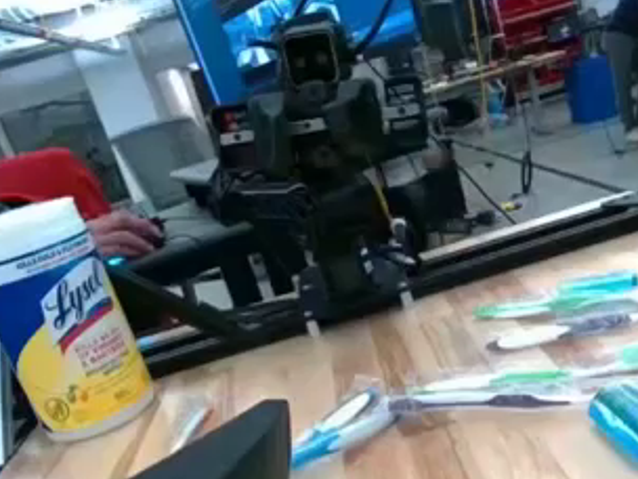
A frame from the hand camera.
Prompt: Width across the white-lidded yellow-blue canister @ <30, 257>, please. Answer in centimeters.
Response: The true width of the white-lidded yellow-blue canister @ <30, 257> is 10.9 centimeters.

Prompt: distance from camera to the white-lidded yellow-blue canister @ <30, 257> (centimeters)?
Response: The white-lidded yellow-blue canister @ <30, 257> appears at a camera distance of 58.6 centimeters.

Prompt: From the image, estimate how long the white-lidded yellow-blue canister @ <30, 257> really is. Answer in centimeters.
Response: The true length of the white-lidded yellow-blue canister @ <30, 257>, not its pixel size, is 21.4 centimeters.

